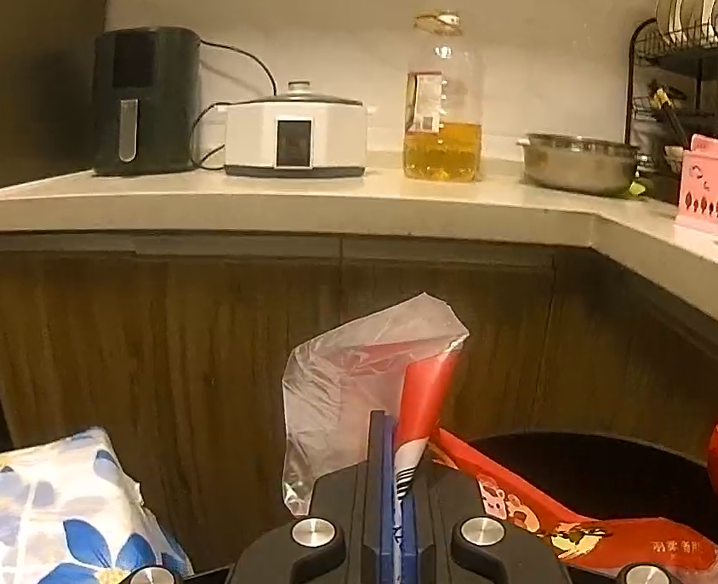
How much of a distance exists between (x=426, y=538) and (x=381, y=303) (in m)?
0.629

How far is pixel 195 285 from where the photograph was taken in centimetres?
70.0

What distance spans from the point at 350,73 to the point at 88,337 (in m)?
0.790

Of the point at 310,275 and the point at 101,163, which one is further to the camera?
the point at 101,163

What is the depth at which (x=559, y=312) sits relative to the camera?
2.325 ft

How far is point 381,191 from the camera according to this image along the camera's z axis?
715 millimetres

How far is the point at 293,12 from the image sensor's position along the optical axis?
3.553 ft

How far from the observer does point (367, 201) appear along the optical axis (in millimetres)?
653

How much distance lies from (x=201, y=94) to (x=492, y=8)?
70.5 cm

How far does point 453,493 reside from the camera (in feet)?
0.306

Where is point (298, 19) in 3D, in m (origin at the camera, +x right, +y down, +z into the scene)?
(-0.148, -0.624, 1.088)

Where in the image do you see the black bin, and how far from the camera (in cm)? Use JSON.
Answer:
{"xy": [620, 476], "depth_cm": 26.9}

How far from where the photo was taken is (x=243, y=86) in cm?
112.0

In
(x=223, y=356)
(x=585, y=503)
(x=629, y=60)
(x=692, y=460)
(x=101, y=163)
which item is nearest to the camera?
(x=692, y=460)

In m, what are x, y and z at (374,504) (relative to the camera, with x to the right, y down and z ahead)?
(0.002, 0.038, 0.090)

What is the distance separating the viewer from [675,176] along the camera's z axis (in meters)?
0.992

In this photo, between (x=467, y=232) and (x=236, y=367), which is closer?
(x=467, y=232)

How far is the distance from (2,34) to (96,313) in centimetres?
55.0
